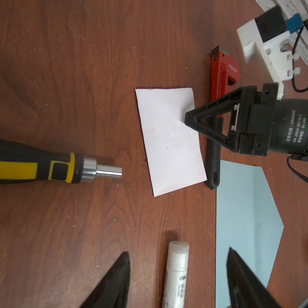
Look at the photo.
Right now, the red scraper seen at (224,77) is 28 centimetres from the gripper tips.
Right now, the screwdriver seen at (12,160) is 13 centimetres from the gripper tips.
